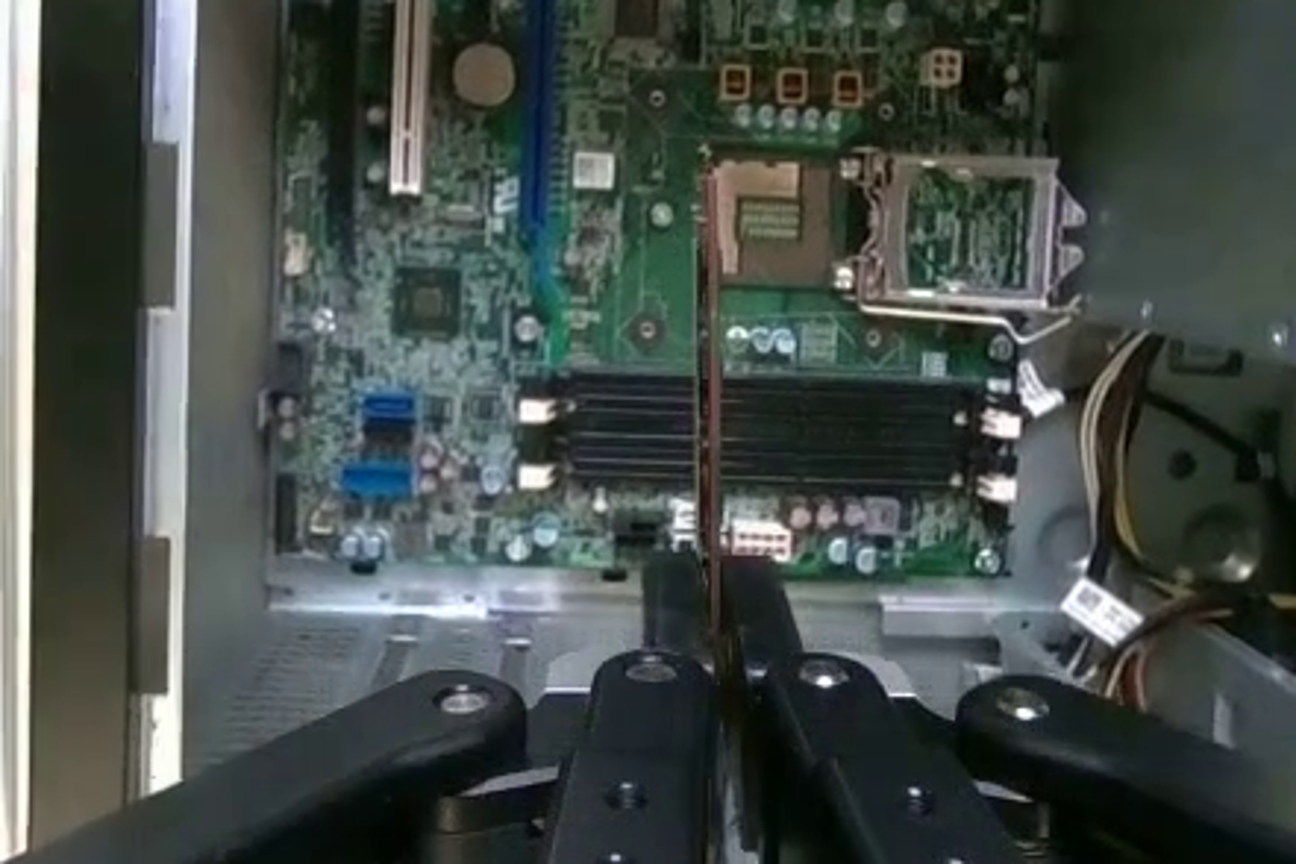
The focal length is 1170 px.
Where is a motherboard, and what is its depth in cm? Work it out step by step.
Location: (551, 57)
Edges: (280, 185), (1055, 218)
Apparent span = √((1055 - 280)² + (218 - 185)²) = 776 px
Real span ≈ 24.7 cm
Depth = focal length × real span / apparent span = 1170 × 24.7 / 776 = 37.2 cm
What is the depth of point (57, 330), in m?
0.221
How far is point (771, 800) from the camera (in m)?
0.111
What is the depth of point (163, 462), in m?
0.228
